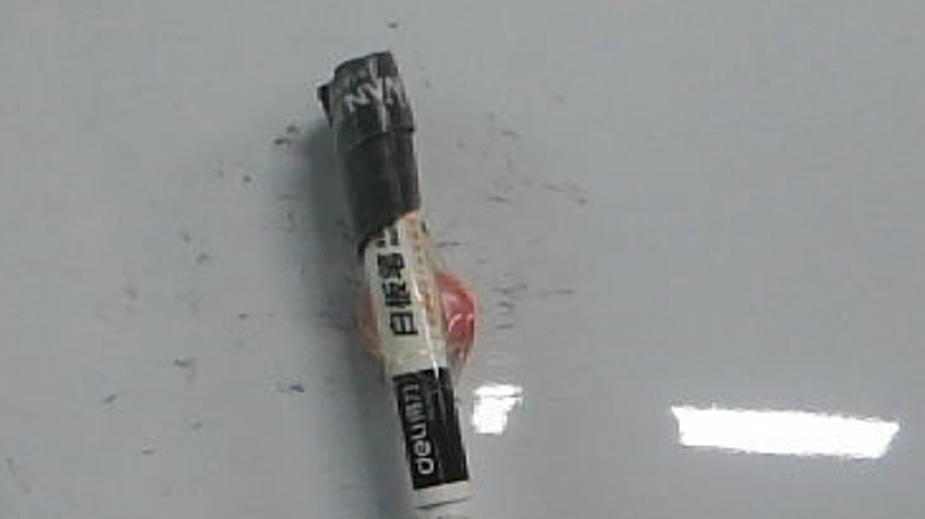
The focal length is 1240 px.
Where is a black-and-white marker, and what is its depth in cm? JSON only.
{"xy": [411, 350], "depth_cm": 29.7}
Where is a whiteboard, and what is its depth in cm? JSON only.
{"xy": [893, 110], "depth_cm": 33.4}
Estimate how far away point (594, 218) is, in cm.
32.9
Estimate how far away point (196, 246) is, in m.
0.326
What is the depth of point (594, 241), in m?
0.328
